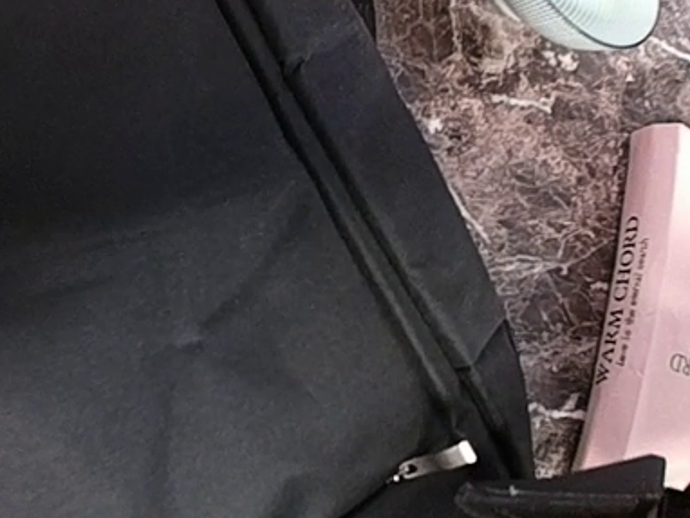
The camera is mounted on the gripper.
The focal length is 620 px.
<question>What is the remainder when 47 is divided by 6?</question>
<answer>5</answer>
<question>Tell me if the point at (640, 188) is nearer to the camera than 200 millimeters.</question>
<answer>no</answer>
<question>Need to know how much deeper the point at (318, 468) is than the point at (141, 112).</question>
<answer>34 millimeters</answer>
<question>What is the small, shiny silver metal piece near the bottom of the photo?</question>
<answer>A zip pull</answer>
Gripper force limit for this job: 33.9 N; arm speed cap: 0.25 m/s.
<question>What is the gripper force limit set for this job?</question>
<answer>33.9 N</answer>
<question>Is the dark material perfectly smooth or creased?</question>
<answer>Creased</answer>
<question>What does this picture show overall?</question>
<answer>A close-up of a black fabric item with a silver zip pull, lying on a brown marbled surface beside a pink box with printed lettering and a partly visible pale ribbed object.</answer>
